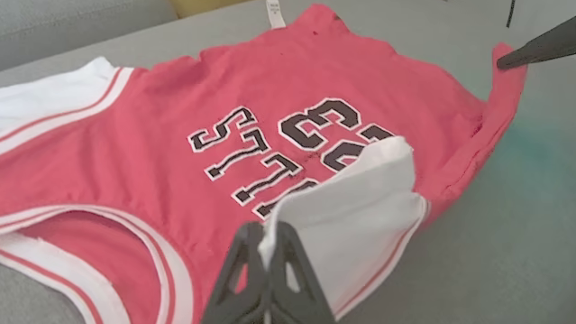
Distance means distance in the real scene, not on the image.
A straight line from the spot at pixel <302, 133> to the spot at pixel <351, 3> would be 34.6 centimeters long.
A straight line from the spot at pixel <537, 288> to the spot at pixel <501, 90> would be 16.8 centimeters long.
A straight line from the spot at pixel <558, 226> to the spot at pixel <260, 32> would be 35.4 centimeters long.
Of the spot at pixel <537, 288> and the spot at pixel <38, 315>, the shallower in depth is the spot at pixel <38, 315>.
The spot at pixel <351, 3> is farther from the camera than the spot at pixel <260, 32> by 12.7 centimeters.
